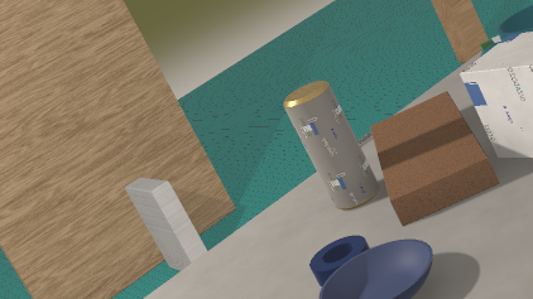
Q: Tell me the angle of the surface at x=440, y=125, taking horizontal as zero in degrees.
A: 0
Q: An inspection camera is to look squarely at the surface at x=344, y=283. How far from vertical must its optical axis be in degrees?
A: 49
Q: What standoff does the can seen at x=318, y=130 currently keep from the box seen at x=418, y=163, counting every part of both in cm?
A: 1.1
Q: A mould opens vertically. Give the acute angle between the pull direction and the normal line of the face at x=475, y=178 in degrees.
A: 90
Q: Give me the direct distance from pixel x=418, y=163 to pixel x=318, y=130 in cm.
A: 10.7
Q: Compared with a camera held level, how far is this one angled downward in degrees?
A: 16
